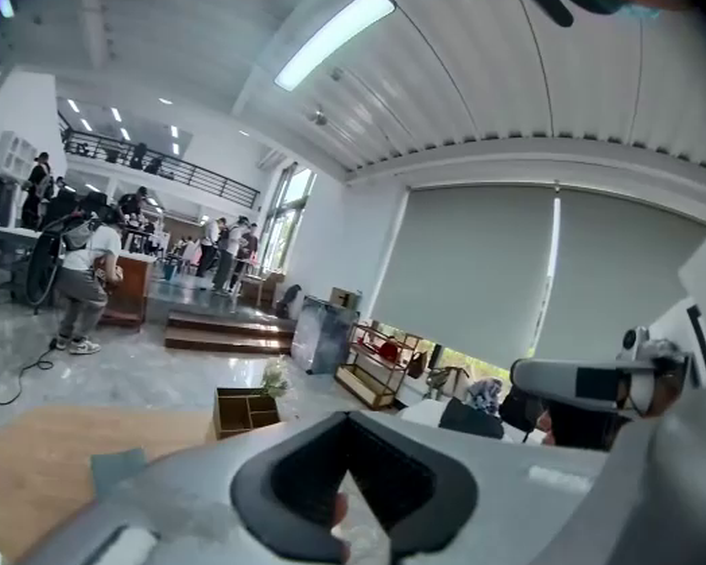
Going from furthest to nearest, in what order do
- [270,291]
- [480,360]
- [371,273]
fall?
[270,291], [371,273], [480,360]

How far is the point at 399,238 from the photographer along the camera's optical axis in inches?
97.90

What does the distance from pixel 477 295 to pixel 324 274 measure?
2076 mm

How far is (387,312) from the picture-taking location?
7.642 feet

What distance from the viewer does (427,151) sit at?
2.152 m

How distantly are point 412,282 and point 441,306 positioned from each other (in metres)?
0.422

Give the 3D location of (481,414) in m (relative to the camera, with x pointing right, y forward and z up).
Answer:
(0.957, 1.158, -0.929)

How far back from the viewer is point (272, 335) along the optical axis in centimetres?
243.4

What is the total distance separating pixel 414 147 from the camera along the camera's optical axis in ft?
7.251

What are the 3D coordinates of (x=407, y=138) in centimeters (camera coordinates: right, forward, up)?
(62.9, 208.2, 165.7)

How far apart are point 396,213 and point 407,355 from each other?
1685 mm

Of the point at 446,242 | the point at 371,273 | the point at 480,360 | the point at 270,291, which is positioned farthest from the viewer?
the point at 270,291

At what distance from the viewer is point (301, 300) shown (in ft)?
10.291

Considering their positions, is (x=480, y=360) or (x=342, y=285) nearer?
(x=480, y=360)

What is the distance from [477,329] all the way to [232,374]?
222.7cm

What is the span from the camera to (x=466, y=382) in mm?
1440

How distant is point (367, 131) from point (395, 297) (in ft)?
6.461

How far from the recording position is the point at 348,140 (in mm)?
2375

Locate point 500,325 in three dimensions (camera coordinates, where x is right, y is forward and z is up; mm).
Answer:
(1294, 1541, -344)

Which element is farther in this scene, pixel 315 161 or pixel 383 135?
pixel 315 161

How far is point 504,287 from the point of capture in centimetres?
158.9

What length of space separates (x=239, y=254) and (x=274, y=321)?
1.789m

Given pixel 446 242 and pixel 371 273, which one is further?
pixel 371 273
